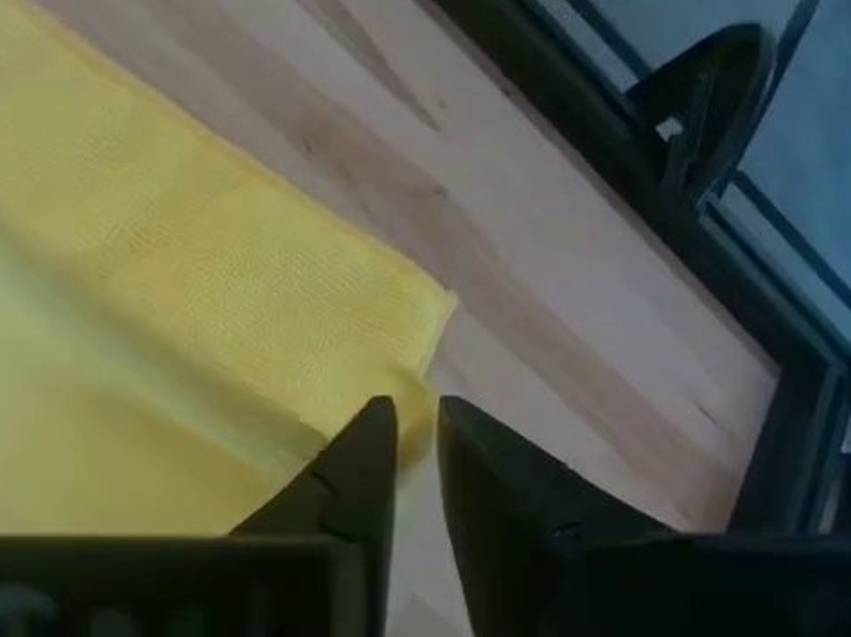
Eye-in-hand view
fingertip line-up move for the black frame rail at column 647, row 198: Right 10.8 centimetres, then up 1.8 centimetres.
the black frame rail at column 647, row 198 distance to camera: 24.1 centimetres.
